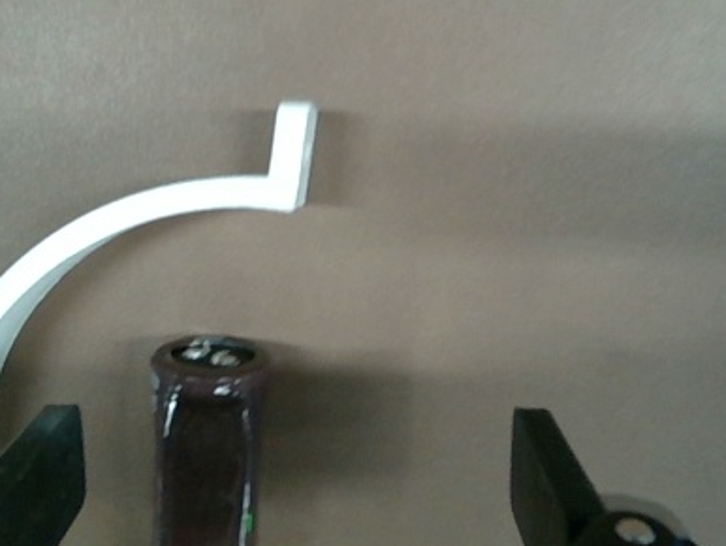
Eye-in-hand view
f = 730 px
Tell me whether the dark electrolytic capacitor located at (209, 379) is left or right of the end effector. Left.
What is the depth gap between the gripper fingertips and the dark electrolytic capacitor located at (209, 379), along the approach direction only? Measure in millimetres. 11 mm.
